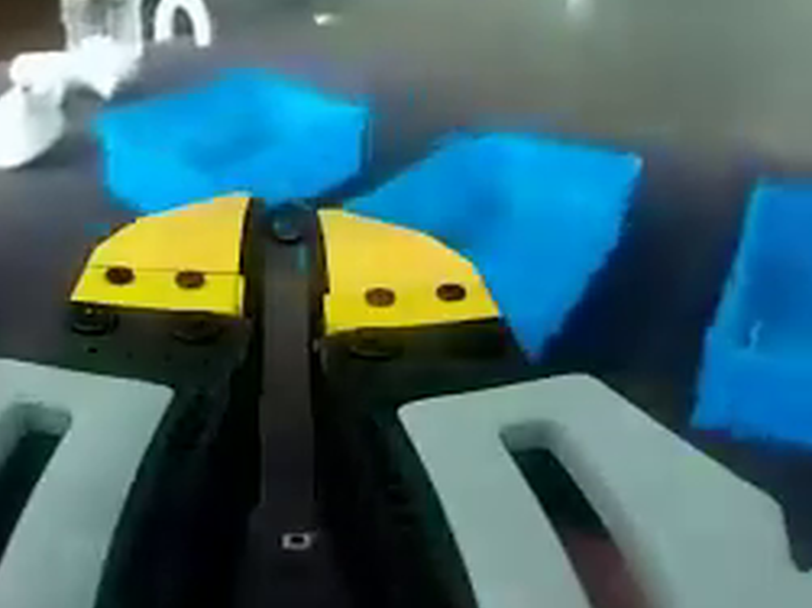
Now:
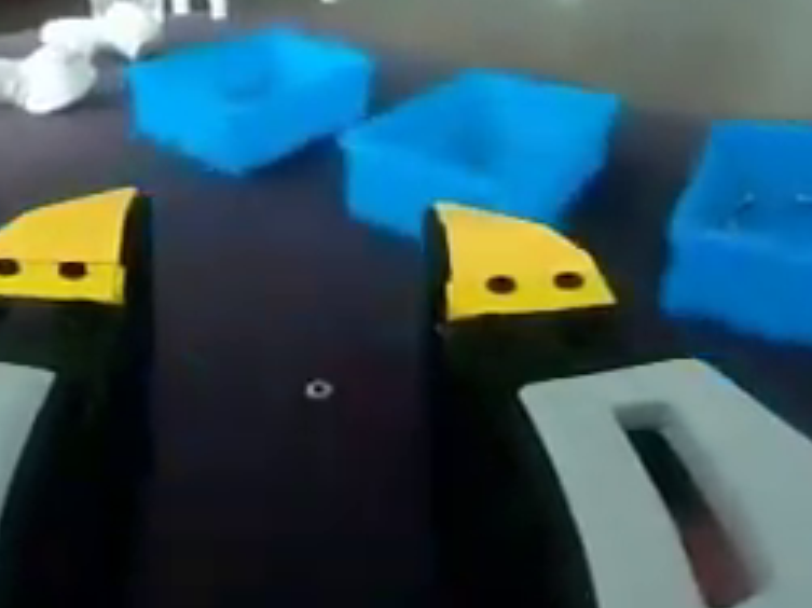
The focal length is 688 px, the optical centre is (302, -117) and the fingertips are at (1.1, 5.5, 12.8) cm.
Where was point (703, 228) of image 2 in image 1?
[748, 340]
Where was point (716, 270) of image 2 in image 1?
[760, 382]
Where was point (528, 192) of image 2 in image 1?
[541, 269]
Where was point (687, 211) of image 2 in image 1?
[729, 311]
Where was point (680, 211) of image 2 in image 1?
[722, 311]
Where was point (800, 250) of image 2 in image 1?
out of view
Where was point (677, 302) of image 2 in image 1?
[716, 410]
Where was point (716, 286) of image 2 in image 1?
[758, 397]
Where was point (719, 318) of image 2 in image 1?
[761, 429]
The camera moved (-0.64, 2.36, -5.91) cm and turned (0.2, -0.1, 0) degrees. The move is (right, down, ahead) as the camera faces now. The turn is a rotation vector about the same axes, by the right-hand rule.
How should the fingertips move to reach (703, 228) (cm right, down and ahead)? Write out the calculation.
Same point in image 1: (748, 340)
Lens distortion: too large to triangulate
Depth ≈ 23.7 cm
Right of the camera ≈ 17.7 cm
Down from the camera ≈ 15.2 cm
Offset = (right, down, depth) − fingertips = (17.7, 15.2, 23.7) − (1.1, 5.5, 12.8) = (16.6, 9.7, 10.9) cm
Would closing now pinch that exact spot? no
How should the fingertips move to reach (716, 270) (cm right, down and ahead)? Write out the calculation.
Same point in image 1: (760, 382)
Lens distortion: too large to triangulate
Depth ≈ 22.7 cm
Right of the camera ≈ 18.3 cm
Down from the camera ≈ 17.1 cm
Offset = (right, down, depth) − fingertips = (18.3, 17.1, 22.7) − (1.1, 5.5, 12.8) = (17.2, 11.6, 9.9) cm
Would closing now pinch that exact spot? no
